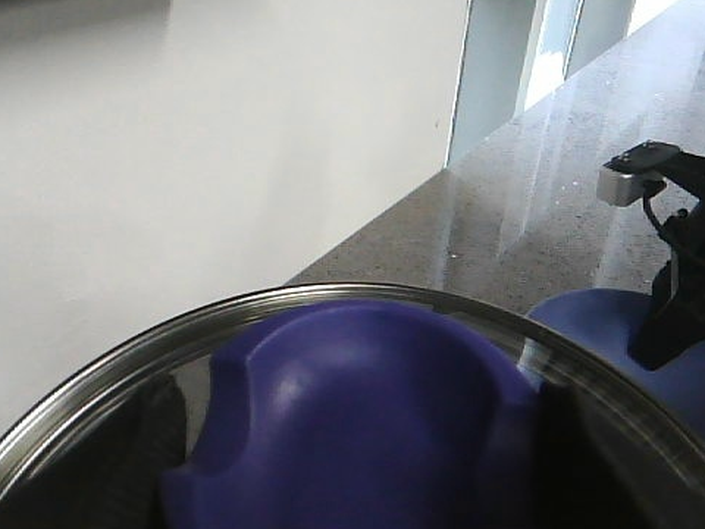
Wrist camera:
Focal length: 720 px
Query: Tell me the distance between the spot at (552, 517) and the spot at (342, 357). Measure in cm. A rough figure will do.
Result: 5
Query: Depth check: which is nearer the camera, the spot at (290, 269) or the spot at (282, 348)?
Result: spot at (282, 348)
Query: At what distance from the camera does the spot at (47, 250) appear in cm? A rough figure will do.
Result: 40
